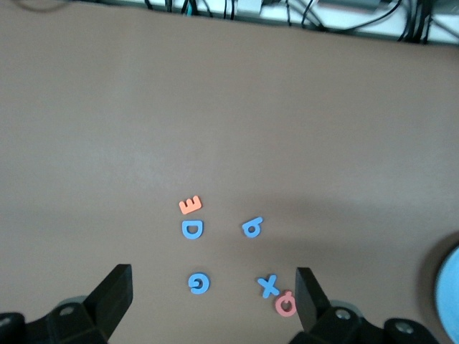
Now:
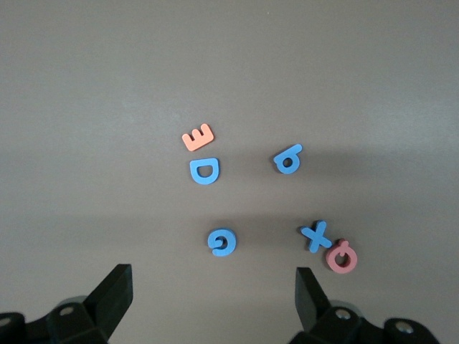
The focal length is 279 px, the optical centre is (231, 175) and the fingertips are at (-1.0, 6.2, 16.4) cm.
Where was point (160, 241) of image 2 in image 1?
[152, 278]
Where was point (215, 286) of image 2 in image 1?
[190, 317]
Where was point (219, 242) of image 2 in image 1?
[196, 283]
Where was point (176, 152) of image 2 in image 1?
[173, 213]
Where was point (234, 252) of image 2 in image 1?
[207, 292]
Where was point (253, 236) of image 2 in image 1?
[222, 281]
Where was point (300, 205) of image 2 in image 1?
[259, 261]
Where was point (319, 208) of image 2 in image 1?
[272, 265]
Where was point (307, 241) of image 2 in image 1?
[261, 288]
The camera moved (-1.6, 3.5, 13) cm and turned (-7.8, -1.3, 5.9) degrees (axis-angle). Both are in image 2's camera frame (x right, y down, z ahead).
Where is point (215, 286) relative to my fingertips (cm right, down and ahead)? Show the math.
In image 1: (190, 317)
Lens distortion: small, but the point shifts too little to triangulate reliably
Depth by eye ≈ 33.0 cm
Right of the camera ≈ -1.9 cm
Down from the camera ≈ 13.3 cm
From the fingertips = (right, down, depth) − fingertips = (-1.9, 13.3, 33.0) − (-1.0, 6.2, 16.4) = (-0.9, 7.1, 16.6) cm
If I closed now, would that point be between the fingertips? no
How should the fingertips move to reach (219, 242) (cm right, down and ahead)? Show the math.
In image 1: (196, 283)
Lens distortion: small
Without the rotation = (196, 283) rotated by (7.8, 1.3, -5.9) degrees = (213, 244)
Disparity in x = 213 − 219 = -6 px, too small to triangulate
Depth by eye ≈ 31.9 cm
Right of the camera = (x − centre x) × depth ÷ focal length = (219 − 231) × 31.9 ÷ 279 = -1.4 cm
Down from the camera = (y − centre y) × depth ÷ focal length = (242 − 175) × 31.9 ÷ 279 = 7.7 cm
From the fingertips = (right, down, depth) − fingertips = (-1.4, 7.7, 31.9) − (-1.0, 6.2, 16.4) = (-0.4, 1.5, 15.5) cm
If I closed now, would that point be between the fingertips? no
